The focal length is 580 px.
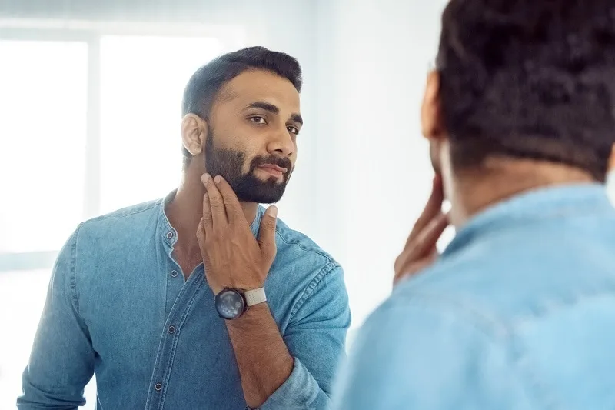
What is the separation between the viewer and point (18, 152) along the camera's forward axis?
5.44ft

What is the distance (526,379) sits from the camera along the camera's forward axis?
1.20 ft

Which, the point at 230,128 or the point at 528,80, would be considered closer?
the point at 528,80

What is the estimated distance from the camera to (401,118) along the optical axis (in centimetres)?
156

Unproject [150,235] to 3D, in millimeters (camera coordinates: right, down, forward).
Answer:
(-307, 59, 1133)

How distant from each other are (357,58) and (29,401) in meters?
1.18

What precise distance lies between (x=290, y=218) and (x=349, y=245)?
22 centimetres

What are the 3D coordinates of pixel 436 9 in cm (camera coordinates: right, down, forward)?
(32, -49, 146)

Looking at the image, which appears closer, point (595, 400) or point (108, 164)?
point (595, 400)

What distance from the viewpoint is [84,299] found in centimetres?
108

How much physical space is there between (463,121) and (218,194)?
639mm

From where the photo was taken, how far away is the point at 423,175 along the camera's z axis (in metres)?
1.50

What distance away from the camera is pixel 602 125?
0.45m

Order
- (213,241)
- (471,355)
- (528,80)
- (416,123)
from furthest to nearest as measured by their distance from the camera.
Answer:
(416,123)
(213,241)
(528,80)
(471,355)

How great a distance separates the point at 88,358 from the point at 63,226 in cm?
70

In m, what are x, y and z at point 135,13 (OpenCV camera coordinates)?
(-0.51, -0.57, 1.71)

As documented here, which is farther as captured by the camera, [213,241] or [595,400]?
[213,241]

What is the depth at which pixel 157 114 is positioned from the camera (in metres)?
1.65

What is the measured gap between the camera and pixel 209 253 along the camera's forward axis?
39.9 inches

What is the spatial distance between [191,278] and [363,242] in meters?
0.69

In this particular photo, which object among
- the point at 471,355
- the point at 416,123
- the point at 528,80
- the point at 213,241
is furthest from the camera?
the point at 416,123

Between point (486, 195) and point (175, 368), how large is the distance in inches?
29.1

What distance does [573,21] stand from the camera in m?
0.44
